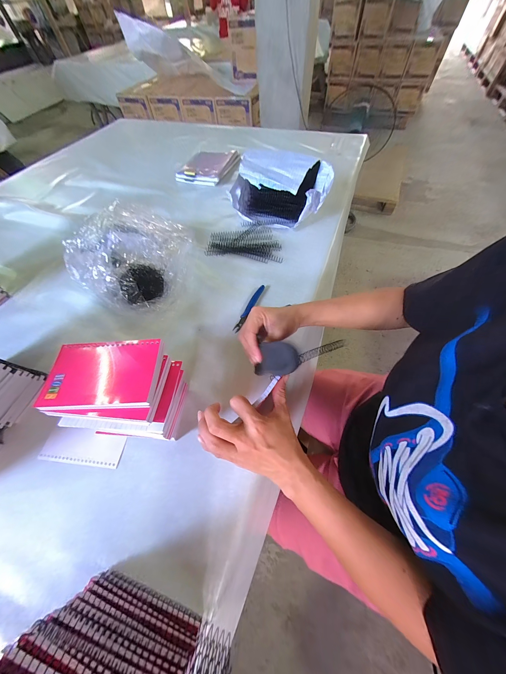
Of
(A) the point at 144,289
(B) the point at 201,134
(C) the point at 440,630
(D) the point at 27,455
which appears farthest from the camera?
(B) the point at 201,134

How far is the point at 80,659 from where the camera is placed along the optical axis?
0.166m

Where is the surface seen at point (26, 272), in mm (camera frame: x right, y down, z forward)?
(-571, -162, 559)

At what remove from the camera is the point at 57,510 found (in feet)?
0.985

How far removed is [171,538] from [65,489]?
171mm

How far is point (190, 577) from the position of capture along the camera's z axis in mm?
258

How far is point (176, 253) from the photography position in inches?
18.37

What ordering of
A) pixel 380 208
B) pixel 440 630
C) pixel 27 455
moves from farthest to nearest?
pixel 380 208 > pixel 27 455 > pixel 440 630

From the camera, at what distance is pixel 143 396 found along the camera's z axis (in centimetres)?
24.6

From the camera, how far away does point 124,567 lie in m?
0.267

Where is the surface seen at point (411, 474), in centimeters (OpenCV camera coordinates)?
(15.3, 13.3, 21.4)

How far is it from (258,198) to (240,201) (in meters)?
0.050

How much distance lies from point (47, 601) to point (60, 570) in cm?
2.4

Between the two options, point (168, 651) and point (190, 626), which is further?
point (190, 626)

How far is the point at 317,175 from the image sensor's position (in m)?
0.524

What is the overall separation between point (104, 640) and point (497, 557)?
31.3 centimetres

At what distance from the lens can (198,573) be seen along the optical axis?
258 millimetres

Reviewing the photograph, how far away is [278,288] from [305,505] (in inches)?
14.95

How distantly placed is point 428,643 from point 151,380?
36.3cm

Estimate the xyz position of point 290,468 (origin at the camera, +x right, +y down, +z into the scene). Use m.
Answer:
(0.045, 0.155, 0.261)

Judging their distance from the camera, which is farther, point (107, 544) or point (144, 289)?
point (144, 289)

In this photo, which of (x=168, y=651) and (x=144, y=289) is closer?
(x=168, y=651)

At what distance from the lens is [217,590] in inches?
9.91
